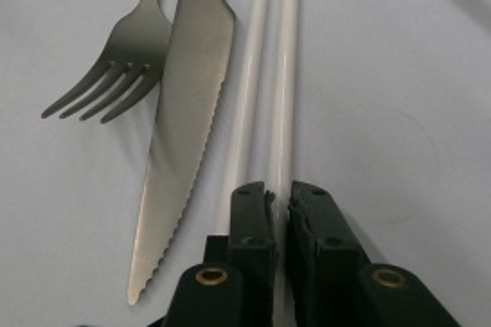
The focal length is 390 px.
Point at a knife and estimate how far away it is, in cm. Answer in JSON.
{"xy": [204, 22], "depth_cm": 13.2}
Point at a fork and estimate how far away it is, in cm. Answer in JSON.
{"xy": [132, 56], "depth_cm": 13.0}
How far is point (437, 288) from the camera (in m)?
0.105
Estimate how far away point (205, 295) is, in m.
0.063
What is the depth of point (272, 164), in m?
0.118
